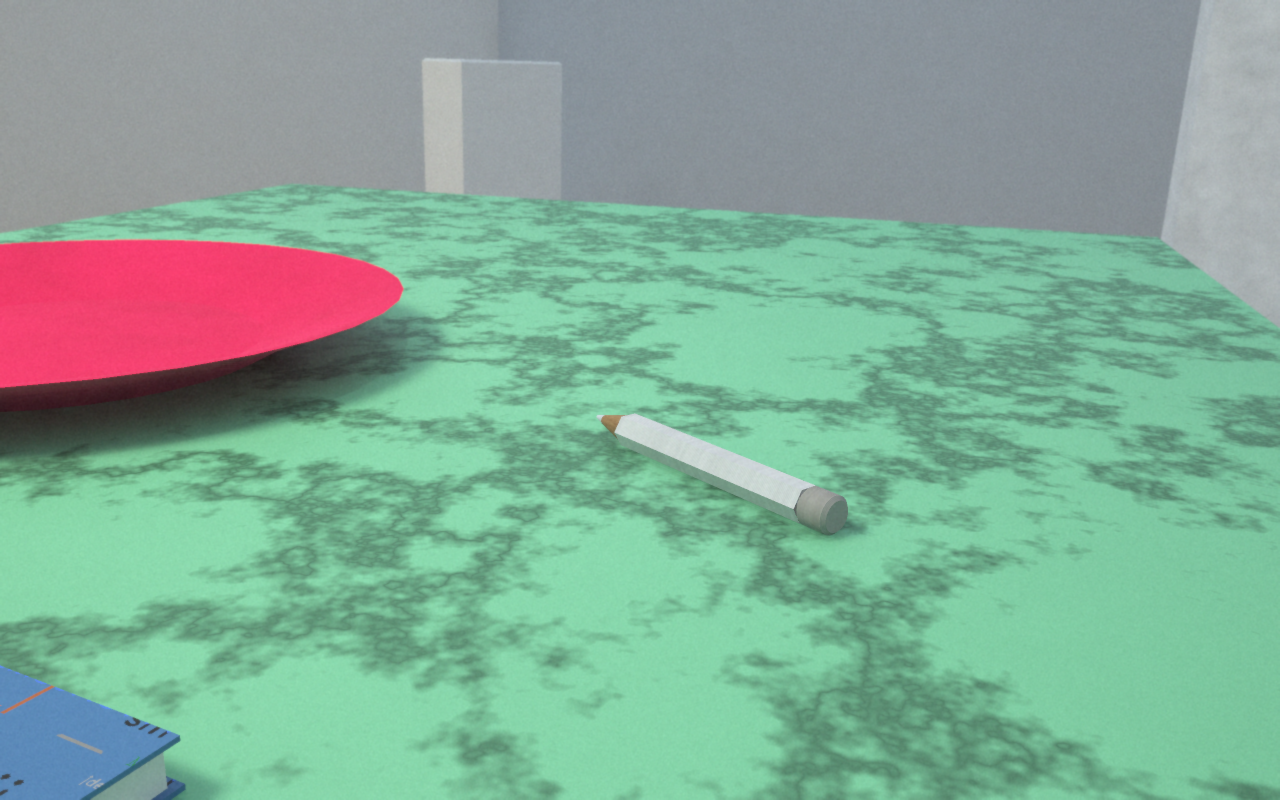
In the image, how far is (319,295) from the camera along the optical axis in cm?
45.2

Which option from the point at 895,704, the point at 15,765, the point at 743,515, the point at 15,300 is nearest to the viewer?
the point at 15,765

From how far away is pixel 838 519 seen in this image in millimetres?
264

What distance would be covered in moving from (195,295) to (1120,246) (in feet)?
1.911

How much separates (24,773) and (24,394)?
191 millimetres

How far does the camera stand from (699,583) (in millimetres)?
238

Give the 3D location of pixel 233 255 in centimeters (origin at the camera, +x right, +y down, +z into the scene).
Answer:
(-18.8, -6.7, 50.4)

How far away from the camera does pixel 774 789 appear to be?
17.1 cm

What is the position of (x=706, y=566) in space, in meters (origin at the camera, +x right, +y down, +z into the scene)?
(0.015, 0.038, 0.247)

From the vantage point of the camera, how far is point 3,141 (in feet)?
8.024

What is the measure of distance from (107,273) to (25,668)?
33.4cm

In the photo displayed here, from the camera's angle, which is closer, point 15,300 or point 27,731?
point 27,731

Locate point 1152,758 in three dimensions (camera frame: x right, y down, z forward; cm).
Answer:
(8.5, 6.0, 18.2)

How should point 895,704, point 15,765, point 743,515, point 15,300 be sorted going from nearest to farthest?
point 15,765 < point 895,704 < point 743,515 < point 15,300

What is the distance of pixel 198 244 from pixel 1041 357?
0.380 meters

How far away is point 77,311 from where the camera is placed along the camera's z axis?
0.449 m

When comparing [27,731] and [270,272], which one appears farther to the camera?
[270,272]

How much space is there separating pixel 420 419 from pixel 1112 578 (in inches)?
7.94

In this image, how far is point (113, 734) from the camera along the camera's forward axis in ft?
0.537

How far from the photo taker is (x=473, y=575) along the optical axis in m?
0.239

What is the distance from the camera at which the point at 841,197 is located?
296.9cm

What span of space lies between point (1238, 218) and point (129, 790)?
5.230ft

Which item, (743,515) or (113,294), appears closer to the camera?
(743,515)
